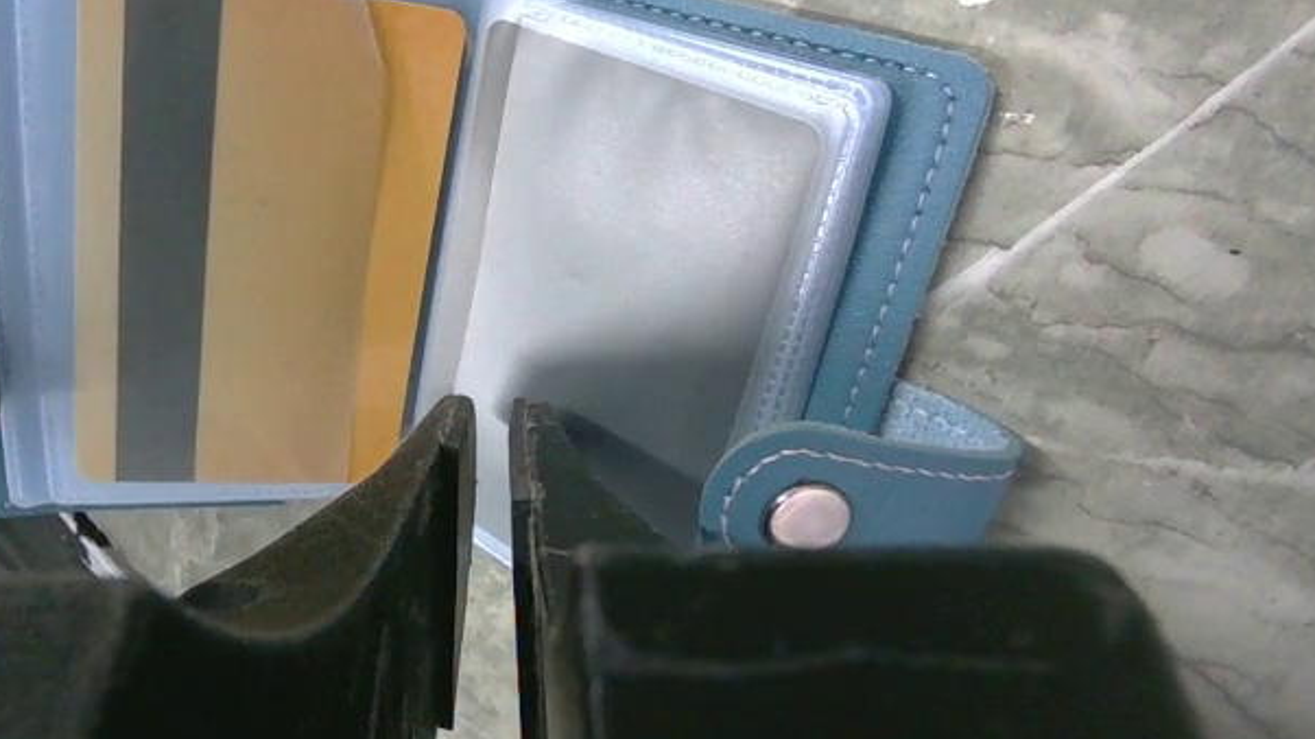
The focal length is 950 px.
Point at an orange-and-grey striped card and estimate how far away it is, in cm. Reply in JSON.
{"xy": [265, 90], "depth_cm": 13.8}
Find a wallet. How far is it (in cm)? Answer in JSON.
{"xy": [341, 171], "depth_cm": 14.7}
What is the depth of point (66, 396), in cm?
15.2
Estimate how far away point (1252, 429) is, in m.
0.103
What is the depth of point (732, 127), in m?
0.124
